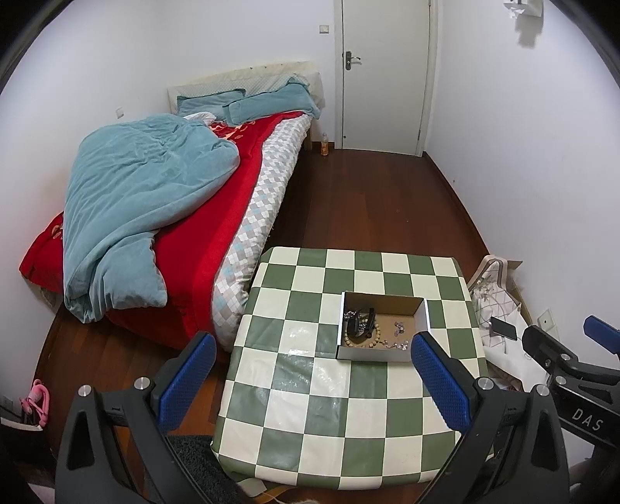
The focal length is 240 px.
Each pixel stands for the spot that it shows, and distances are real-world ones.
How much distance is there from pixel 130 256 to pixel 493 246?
5.356ft

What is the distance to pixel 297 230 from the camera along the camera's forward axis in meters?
1.383

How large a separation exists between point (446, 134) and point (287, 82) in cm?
145.1

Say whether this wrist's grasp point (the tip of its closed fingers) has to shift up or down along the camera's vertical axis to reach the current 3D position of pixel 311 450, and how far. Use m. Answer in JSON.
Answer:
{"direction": "down", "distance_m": 0.299}

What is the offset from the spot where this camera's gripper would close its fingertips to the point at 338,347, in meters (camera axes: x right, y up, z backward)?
(0.049, -0.115, -0.275)

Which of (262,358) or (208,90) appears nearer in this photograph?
(262,358)

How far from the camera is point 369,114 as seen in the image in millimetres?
1900

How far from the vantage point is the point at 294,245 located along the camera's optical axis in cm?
129.3

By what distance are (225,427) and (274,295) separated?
0.322 m

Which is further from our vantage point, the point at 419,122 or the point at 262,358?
the point at 419,122

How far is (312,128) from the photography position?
2072 millimetres

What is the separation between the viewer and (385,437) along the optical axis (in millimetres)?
335

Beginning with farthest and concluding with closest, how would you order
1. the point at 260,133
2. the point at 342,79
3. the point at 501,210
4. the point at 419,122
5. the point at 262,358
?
the point at 419,122, the point at 342,79, the point at 260,133, the point at 501,210, the point at 262,358

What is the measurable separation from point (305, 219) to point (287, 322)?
1.024m

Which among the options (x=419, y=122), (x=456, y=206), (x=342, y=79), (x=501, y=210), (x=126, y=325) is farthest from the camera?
(x=419, y=122)

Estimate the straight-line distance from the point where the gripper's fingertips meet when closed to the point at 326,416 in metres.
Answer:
0.346

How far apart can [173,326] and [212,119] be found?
1.765 m

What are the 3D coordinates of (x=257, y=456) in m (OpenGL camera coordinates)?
(-0.097, -0.348, -0.316)

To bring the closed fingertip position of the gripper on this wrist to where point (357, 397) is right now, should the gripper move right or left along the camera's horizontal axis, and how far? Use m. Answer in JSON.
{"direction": "right", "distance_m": 0.087}

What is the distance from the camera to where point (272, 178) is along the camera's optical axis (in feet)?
3.041

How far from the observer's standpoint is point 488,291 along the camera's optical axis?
2.623 feet

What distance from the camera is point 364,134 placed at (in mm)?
2075

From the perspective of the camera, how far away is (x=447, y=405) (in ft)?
0.211

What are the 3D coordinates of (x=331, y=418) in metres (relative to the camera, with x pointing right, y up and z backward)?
(0.036, -0.285, -0.370)

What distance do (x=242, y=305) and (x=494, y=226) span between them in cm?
136.5

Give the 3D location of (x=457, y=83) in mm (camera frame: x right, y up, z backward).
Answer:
(1113, 1369, -1158)

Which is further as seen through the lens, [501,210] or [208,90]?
[208,90]
